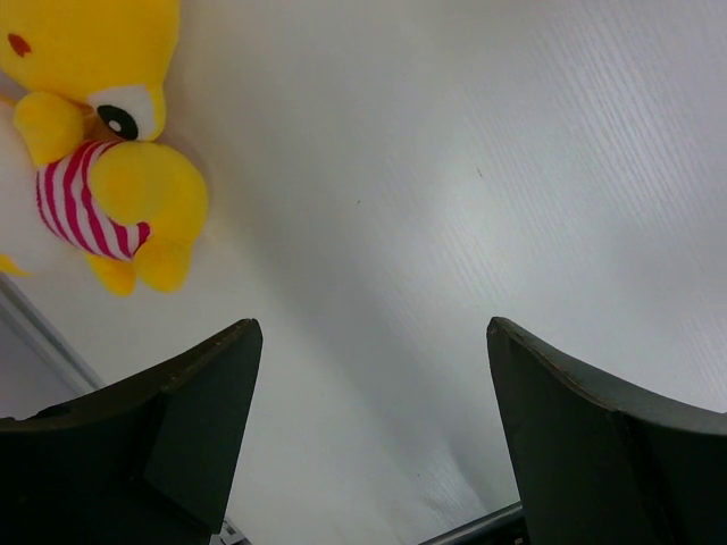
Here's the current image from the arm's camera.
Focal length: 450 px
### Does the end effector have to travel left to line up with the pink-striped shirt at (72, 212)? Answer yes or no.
Yes

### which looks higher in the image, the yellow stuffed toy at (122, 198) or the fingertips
In the image, the yellow stuffed toy at (122, 198) appears higher than the fingertips.

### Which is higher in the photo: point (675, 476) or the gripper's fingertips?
In the photo, the gripper's fingertips appear higher than point (675, 476).

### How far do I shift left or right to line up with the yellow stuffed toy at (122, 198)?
Around 13.4 centimeters left.

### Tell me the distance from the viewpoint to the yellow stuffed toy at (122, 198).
Close to 23.6 centimeters.

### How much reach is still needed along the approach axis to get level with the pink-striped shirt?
10.6 centimeters in the pointing direction.

